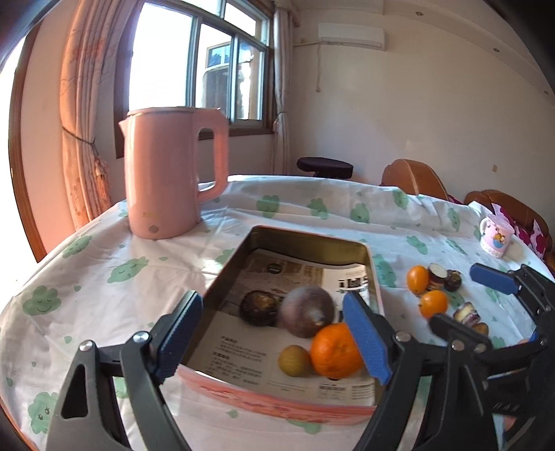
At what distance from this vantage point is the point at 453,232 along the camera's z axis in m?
0.379

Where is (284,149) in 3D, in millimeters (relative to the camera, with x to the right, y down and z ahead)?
(143, -991, 2228)

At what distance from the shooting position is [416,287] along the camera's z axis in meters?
0.221

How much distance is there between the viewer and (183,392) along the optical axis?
0.401 feet

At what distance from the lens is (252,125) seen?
1.901 meters

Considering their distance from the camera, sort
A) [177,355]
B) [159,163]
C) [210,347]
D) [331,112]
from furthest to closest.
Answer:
[331,112] > [159,163] > [210,347] > [177,355]

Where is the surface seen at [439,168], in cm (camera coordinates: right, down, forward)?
(200.1, -82.3, 183.3)

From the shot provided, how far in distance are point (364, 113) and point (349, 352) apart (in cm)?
258.2

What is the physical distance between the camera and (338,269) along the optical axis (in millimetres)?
265

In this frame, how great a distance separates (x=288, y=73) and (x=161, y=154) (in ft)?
7.519

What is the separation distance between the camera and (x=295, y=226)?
364 mm

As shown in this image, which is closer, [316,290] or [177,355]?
[177,355]

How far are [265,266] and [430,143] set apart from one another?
2.638m

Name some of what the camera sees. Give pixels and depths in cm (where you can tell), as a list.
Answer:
- pink kettle (166,173): 29.0 cm
- dark round fruit (259,306): 18.4 cm
- small pink cup (495,237)
- purple-brown round fruit (305,314): 15.7 cm
- small yellow-green fruit (294,360): 13.8 cm
- paper-lined tin tray (368,264)

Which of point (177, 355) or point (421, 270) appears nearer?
point (177, 355)

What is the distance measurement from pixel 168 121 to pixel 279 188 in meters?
0.251

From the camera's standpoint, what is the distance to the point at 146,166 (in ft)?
0.885

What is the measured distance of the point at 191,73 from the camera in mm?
1021
